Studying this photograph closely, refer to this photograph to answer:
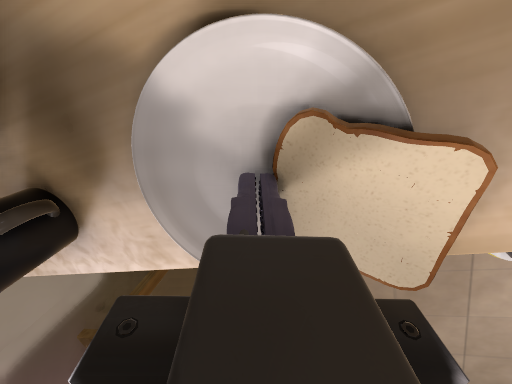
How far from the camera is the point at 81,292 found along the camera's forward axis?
0.80 meters

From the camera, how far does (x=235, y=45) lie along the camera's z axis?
0.13 m

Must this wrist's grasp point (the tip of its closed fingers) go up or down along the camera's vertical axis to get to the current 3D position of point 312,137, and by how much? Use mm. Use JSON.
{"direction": "up", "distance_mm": 27}

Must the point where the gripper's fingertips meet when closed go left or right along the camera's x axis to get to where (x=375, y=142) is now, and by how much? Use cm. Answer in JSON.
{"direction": "right", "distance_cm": 6.5}

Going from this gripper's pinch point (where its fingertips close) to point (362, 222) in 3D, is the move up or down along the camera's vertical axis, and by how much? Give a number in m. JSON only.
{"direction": "down", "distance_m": 0.026}

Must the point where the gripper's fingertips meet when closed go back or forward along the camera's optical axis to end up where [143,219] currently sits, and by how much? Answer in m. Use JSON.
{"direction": "forward", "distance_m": 0.067}

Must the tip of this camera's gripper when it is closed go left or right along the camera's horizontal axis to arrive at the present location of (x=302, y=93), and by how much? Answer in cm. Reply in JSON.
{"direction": "right", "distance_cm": 2.8}

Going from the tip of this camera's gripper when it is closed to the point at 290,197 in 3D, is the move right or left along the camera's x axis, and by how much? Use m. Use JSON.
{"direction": "right", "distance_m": 0.024}

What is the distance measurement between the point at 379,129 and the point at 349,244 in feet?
0.26

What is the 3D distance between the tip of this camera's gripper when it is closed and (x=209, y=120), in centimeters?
5.7

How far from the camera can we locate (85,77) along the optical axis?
7.07 inches

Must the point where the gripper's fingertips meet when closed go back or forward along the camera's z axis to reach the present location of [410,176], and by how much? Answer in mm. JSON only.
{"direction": "back", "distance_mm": 46}

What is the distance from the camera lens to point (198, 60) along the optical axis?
0.456ft

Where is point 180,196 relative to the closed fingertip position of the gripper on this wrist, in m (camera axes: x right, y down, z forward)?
(-0.066, 0.010, 0.029)

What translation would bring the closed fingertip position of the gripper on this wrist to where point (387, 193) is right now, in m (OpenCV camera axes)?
(0.076, 0.007, -0.036)

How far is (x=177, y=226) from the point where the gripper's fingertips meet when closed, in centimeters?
8.9

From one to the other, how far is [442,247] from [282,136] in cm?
11.3

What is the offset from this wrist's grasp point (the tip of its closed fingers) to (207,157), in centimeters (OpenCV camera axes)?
(-3.9, -2.1, 0.9)

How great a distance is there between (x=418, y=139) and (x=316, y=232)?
8.5 cm

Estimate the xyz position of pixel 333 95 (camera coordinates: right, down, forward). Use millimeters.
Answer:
(46, -57, 134)
